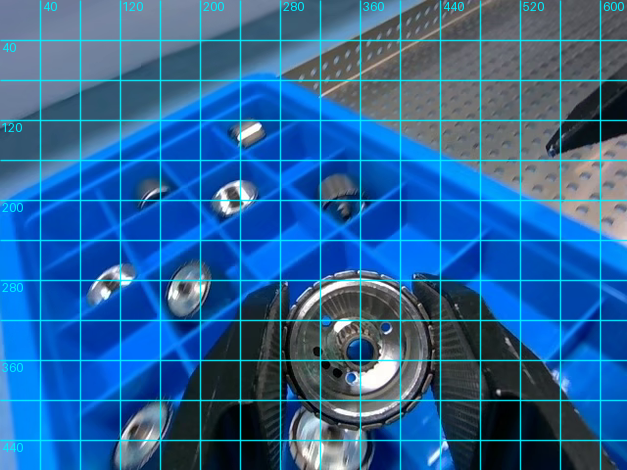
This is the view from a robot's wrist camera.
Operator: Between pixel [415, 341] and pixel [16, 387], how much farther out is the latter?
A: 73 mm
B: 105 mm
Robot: A
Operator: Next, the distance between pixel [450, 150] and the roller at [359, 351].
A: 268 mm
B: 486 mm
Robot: A
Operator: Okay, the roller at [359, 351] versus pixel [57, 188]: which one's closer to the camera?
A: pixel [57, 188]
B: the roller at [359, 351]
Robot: B
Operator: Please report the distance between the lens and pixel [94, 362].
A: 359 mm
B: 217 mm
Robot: B
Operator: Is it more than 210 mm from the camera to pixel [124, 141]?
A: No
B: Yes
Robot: B
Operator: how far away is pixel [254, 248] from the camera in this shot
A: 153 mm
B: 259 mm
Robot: B
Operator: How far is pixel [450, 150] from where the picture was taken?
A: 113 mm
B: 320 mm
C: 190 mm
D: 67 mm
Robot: B
